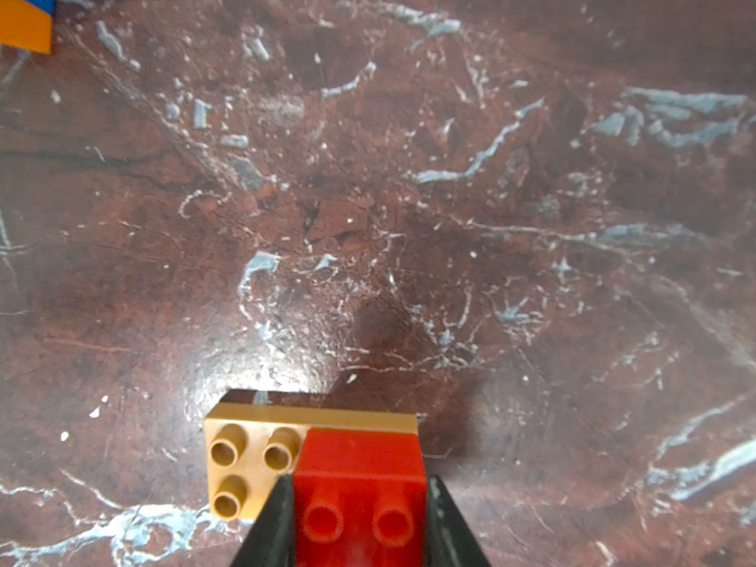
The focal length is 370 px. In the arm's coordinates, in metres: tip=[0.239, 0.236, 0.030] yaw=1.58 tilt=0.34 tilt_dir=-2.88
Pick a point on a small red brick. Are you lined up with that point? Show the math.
Small red brick: at (360, 507)
Going straight down, the gripper lands at: (359, 493)
Gap right in the image ≈ 0.001 m
Gap up in the image ≈ 0.004 m
Image right, in the arm's axes = (cos(yaw), sin(yaw)) = (cos(1.58), sin(1.58)) = (-0.009, 1.000)
Image up, in the arm's axes = (-sin(yaw), cos(yaw)) = (-1.000, -0.009)
Move = gap right × image right + gap up × image up = 0.001 × (-0.009, 1.000) + 0.004 × (-1.000, -0.009) = (-0.004, 0.001) m
Target = tip + move = (0.239, 0.236) + (-0.004, 0.001) = (0.235, 0.237) m
Length of the move = √((-0.004)² + 0.001²) = 0.004 m
Lined up (within 0.02 m)? 0.004 < 0.02, so yes
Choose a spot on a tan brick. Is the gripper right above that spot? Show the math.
Tan brick: at (238, 460)
Going straight down, the gripper lands at: (359, 493)
Gap right in the image ≈ -0.038 m
Gap up in the image ≈ -0.001 m
Image right, in the arm's axes = (cos(yaw), sin(yaw)) = (cos(1.58), sin(1.58)) = (-0.009, 1.000)
Image up, in the arm's axes = (-sin(yaw), cos(yaw)) = (-1.000, -0.009)
Move = gap right × image right + gap up × image up = -0.038 × (-0.009, 1.000) + (-0.001) × (-1.000, -0.009) = (0.001, -0.038) m
Target = tip + move = (0.239, 0.236) + (0.001, -0.038) = (0.240, 0.198) m
Length of the move = √(0.001² + (-0.038)²) = 0.038 m
Lined up (within 0.02 m)? 0.038 ≥ 0.02, so no
